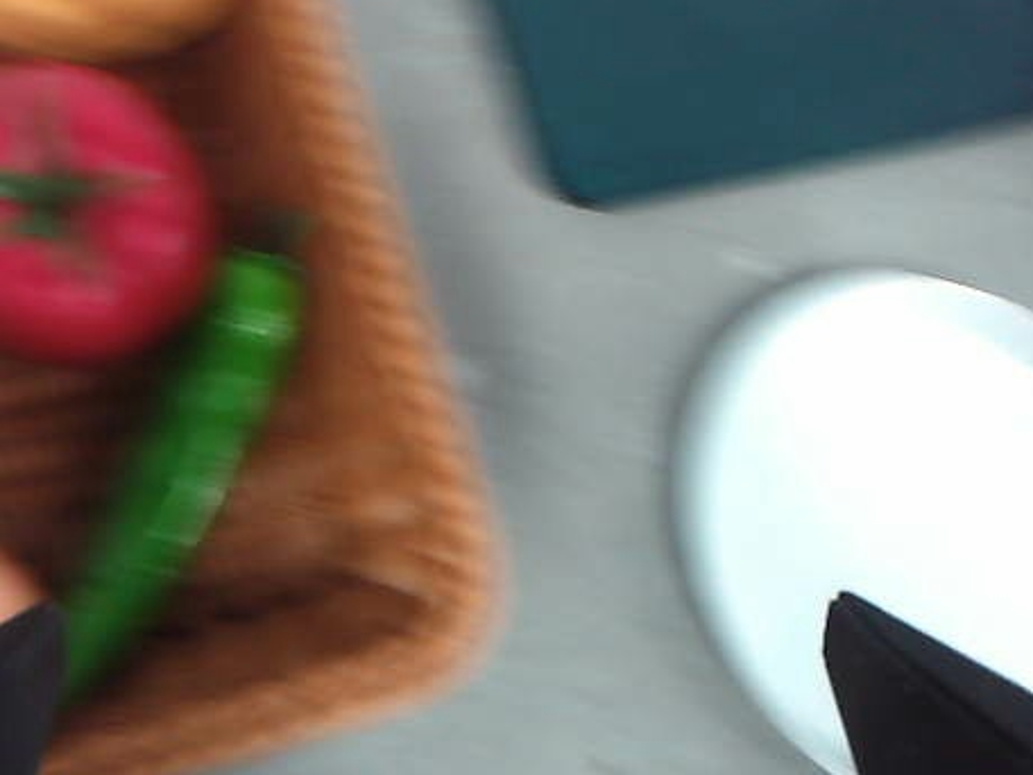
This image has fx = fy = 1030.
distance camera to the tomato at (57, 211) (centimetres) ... 27.4
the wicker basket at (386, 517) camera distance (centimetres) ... 30.2
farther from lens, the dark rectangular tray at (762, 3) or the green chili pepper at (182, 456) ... dark rectangular tray
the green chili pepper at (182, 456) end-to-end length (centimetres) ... 13.8
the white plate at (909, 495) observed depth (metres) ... 0.372
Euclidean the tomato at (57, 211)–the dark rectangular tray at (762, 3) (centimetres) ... 29.9
